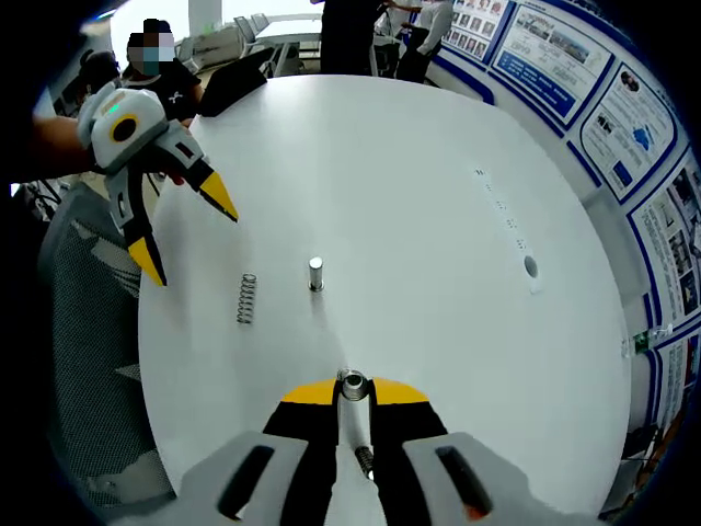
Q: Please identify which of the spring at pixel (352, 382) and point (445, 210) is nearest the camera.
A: The spring at pixel (352, 382).
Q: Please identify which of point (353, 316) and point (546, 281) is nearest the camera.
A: Point (353, 316).
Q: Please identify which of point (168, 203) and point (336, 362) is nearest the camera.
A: Point (336, 362).
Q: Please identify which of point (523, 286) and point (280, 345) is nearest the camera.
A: Point (280, 345).
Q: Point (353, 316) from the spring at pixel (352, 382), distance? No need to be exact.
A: About 12 centimetres.
